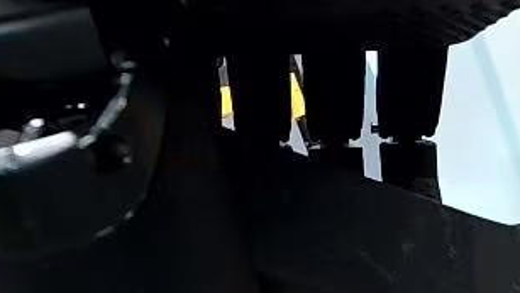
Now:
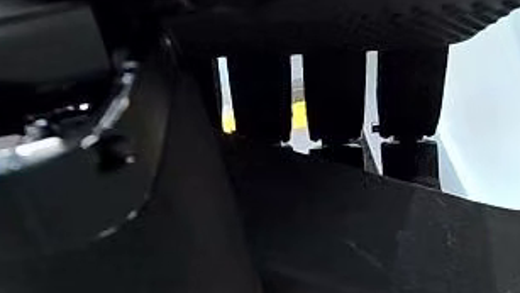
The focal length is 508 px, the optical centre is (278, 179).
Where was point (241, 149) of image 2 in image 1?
on the gripper
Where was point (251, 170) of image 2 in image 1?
on the gripper
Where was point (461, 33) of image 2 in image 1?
on the gripper
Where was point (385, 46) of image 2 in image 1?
on the gripper
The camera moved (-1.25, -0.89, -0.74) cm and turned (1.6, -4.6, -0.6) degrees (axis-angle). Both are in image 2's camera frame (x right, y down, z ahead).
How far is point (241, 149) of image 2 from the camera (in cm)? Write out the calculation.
Same point in image 1: it moves with the camera, so can't triangulate
Depth by eye ≈ 8.1 cm
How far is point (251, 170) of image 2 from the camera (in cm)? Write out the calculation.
Same point in image 1: it moves with the camera, so can't triangulate
Depth by eye ≈ 7.9 cm
